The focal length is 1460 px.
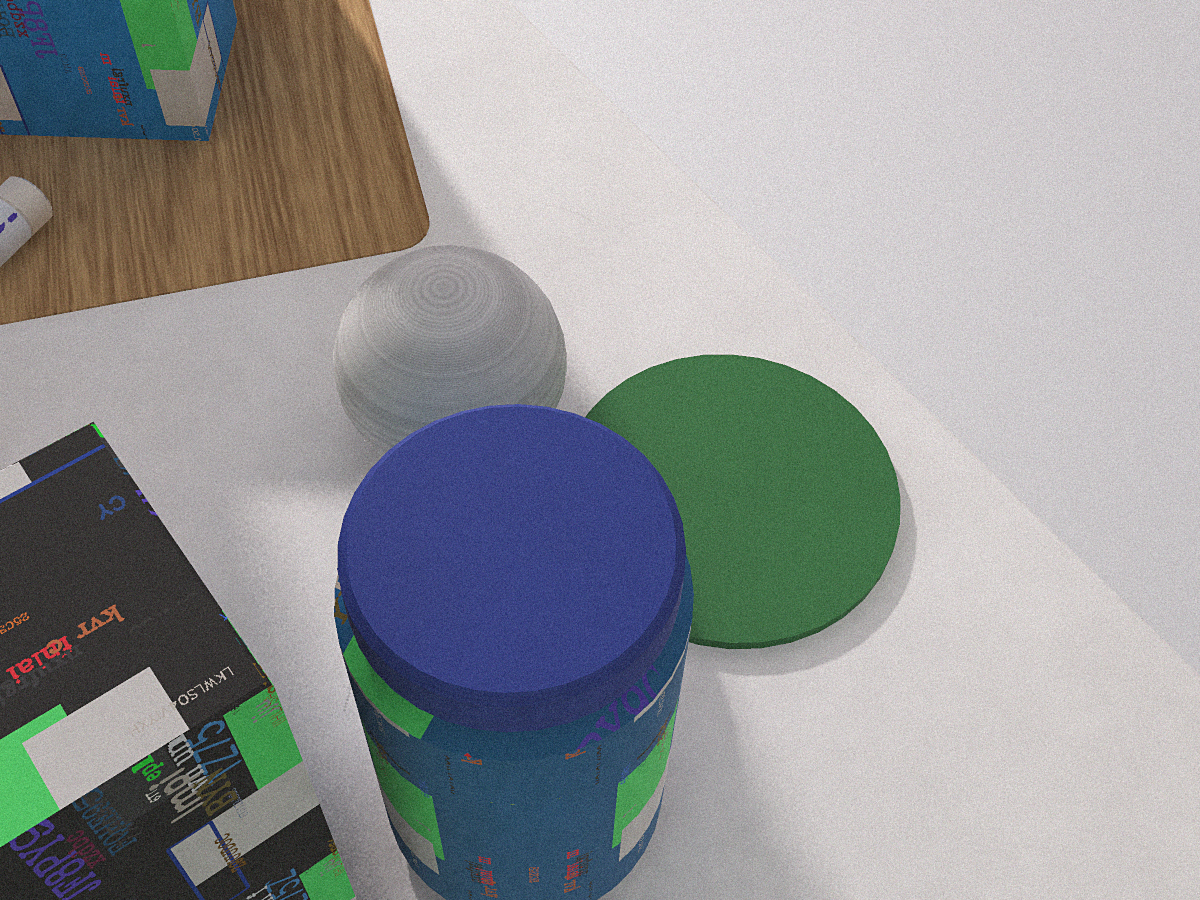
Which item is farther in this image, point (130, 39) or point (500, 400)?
point (130, 39)

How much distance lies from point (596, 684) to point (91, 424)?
0.321ft

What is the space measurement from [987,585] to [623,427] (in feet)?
0.383

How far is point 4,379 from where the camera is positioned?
45.4 cm

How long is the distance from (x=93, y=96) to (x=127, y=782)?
34.4 centimetres

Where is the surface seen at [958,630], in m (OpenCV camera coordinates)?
(0.102, 0.051, 0.414)

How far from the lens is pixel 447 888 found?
35.3 centimetres

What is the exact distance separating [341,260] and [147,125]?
0.292 feet

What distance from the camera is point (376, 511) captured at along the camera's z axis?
279 mm

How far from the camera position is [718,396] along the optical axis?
1.484ft

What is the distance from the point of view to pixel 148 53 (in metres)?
0.478

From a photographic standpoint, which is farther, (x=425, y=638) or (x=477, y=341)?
(x=477, y=341)

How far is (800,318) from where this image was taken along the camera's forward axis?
1.560 ft

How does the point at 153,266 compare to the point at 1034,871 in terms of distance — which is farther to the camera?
the point at 153,266

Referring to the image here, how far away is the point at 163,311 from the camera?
1.544ft

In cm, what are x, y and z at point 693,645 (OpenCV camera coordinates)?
(2.6, 5.5, 41.0)

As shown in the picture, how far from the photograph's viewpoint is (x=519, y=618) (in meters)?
0.267
